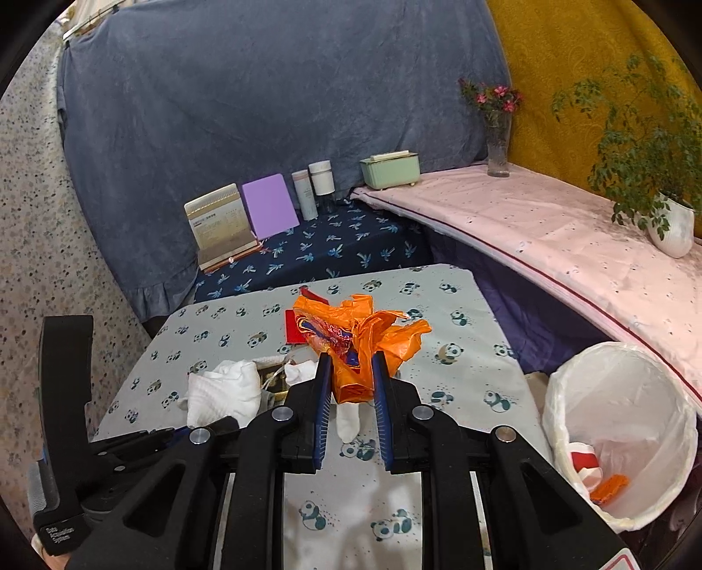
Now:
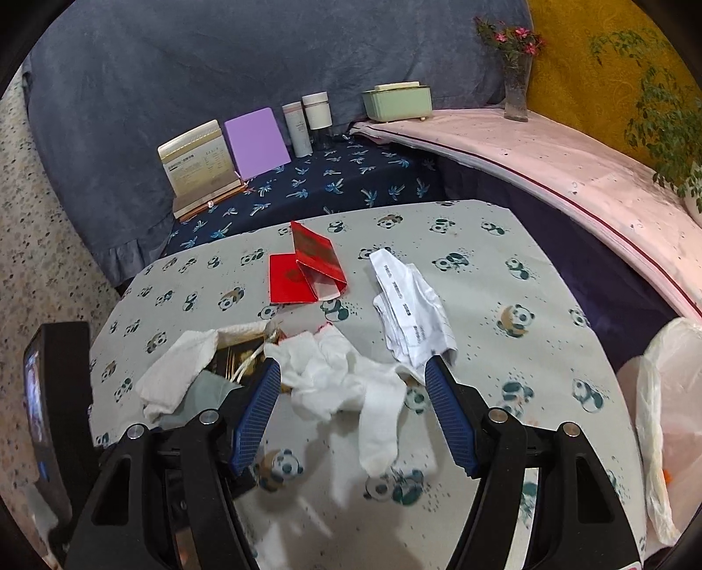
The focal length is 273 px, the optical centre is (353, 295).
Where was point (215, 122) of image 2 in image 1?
[234, 185]
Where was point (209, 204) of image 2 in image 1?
[230, 260]
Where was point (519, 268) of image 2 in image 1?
[460, 317]
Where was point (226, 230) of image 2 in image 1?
[247, 285]
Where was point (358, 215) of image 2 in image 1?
[350, 280]
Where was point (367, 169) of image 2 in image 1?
[363, 235]
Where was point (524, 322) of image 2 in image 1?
[455, 355]
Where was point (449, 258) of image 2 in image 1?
[409, 312]
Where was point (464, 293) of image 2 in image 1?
hidden
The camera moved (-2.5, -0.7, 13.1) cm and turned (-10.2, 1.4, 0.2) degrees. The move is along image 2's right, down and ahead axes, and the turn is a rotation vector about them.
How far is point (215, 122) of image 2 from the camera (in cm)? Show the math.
In image 1: (234, 185)
Lens distortion: too large to triangulate
Estimated depth ~ 61.9 cm
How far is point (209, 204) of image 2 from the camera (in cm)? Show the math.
In image 1: (230, 260)
Lens distortion: too large to triangulate
Estimated depth ~ 62.3 cm
